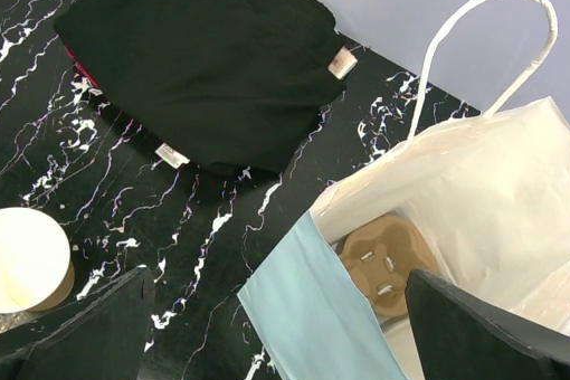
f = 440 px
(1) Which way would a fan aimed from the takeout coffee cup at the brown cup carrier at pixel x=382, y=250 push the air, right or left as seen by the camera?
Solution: Right.
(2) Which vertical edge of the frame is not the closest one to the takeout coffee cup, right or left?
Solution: Right.
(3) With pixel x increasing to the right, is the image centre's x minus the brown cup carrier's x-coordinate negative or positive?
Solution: Negative.
